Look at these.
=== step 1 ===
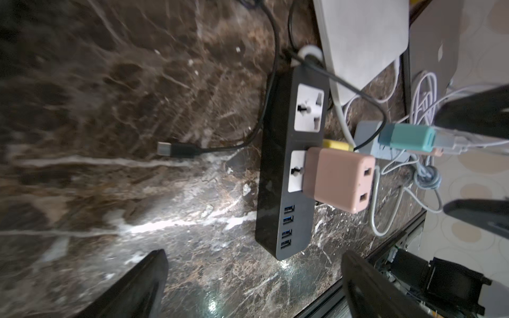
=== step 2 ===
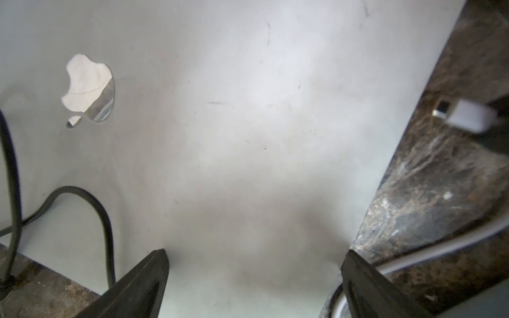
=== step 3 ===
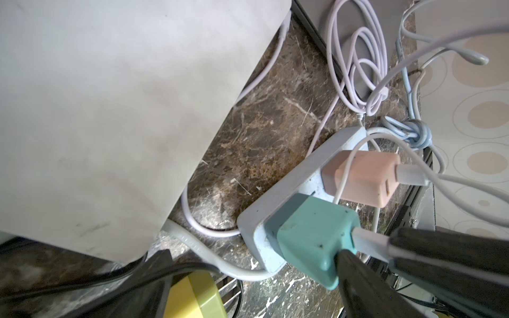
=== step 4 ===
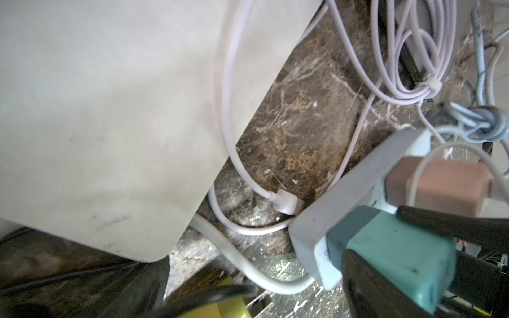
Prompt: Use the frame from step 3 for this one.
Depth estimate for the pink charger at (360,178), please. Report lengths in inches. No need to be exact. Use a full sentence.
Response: Judging by eye, the pink charger at (360,178) is 5 inches from the camera.

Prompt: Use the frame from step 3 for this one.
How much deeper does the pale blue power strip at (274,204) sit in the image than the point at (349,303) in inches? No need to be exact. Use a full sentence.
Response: The distance from the camera to the pale blue power strip at (274,204) minus the distance to the point at (349,303) comes out to 2 inches.

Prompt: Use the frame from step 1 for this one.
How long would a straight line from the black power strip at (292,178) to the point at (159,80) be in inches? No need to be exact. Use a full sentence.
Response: In the real scene, the black power strip at (292,178) and the point at (159,80) are separated by 5 inches, point to point.

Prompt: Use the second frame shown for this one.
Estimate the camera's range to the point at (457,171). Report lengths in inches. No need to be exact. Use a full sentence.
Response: In camera coordinates, the point at (457,171) has a depth of 4 inches.

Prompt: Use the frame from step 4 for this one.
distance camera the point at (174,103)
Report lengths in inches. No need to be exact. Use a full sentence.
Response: The estimated depth of the point at (174,103) from the camera is 3 inches.

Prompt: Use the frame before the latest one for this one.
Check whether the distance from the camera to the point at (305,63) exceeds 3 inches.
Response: yes

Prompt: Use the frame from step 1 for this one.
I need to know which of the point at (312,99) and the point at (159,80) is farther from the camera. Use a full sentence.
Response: Looking at the point at (312,99) and the point at (159,80), the one further back is the point at (312,99).

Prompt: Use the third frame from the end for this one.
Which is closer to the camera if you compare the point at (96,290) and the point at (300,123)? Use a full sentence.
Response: Measured from the camera, the closer of the point at (96,290) and the point at (300,123) is the point at (300,123).

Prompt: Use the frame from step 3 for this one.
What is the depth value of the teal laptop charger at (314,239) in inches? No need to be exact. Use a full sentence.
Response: The camera sees the teal laptop charger at (314,239) at a depth of 4 inches.

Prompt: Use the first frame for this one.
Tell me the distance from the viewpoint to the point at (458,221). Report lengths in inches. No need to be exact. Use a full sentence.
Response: The depth of the point at (458,221) is 22 inches.

